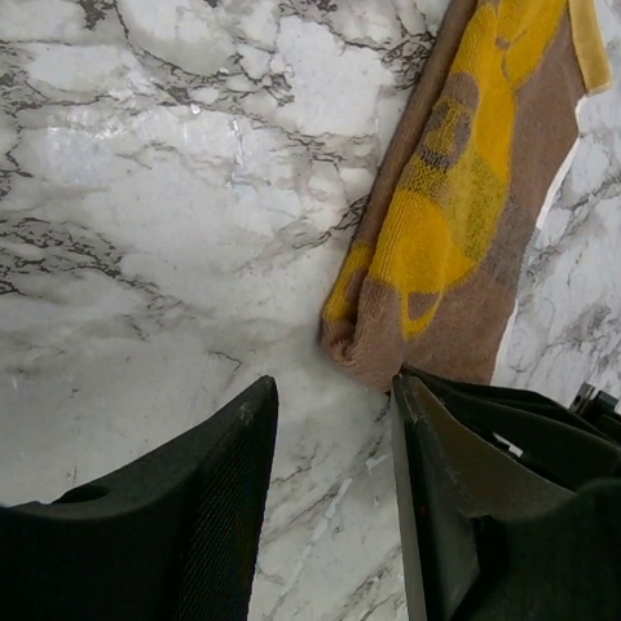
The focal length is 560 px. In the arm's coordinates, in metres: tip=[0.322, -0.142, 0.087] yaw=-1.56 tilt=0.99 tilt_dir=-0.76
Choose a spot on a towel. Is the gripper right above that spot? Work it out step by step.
Towel: at (422, 298)
Going straight down, the gripper lands at: (184, 336)
Error right in the image ≈ 0.115 m
Error up in the image ≈ 0.000 m
Image right, in the arm's axes = (cos(yaw), sin(yaw)) = (cos(-1.56), sin(-1.56)) = (0.011, -1.000)
Image up, in the arm's axes = (-sin(yaw), cos(yaw)) = (1.000, 0.011)
Move = error right × image right + error up × image up = 0.115 × (0.011, -1.000) + 0.000 × (1.000, 0.011) = (0.001, -0.115) m
Target = tip + move = (0.322, -0.142) + (0.001, -0.115) = (0.323, -0.257) m
Length of the move = √(0.001² + (-0.115)²) = 0.115 m
Lined up (within 0.02 m)? 0.115 ≥ 0.02, so no
